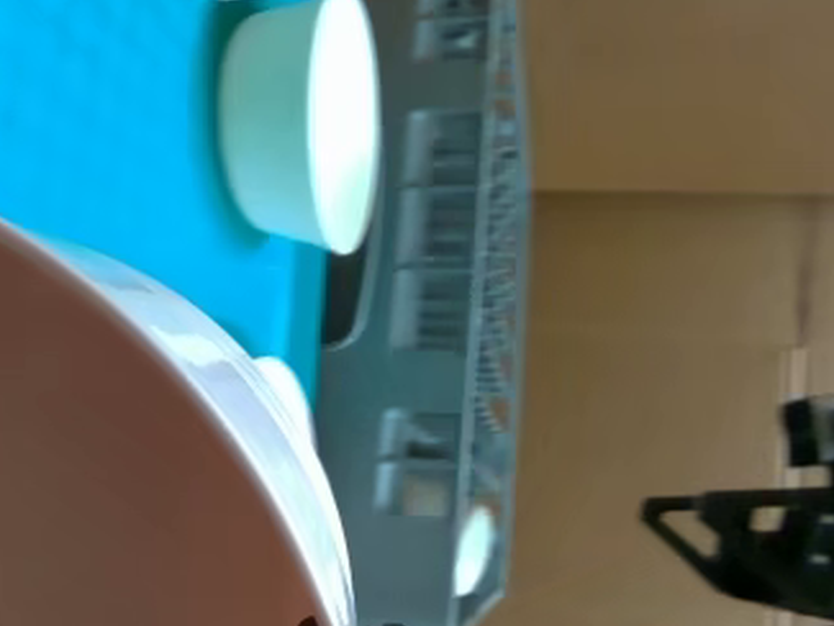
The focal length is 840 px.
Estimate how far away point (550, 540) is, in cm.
114.9
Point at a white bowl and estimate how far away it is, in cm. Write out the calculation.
Location: (296, 70)
Edge pixels: (298, 3), (298, 239)
Size in pixels = 239 − 3 = 236 px
Physical size ≈ 9.9 cm
Distance = focal length × physical size / size in pixels = 840 × 9.9 / 236 = 35.2 cm
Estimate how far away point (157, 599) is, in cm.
13.0
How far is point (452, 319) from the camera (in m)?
0.498
